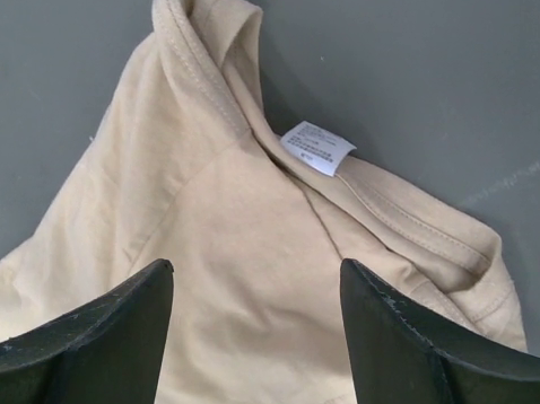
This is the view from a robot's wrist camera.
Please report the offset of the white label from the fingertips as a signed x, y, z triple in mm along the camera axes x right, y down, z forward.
(27, -48, 58)
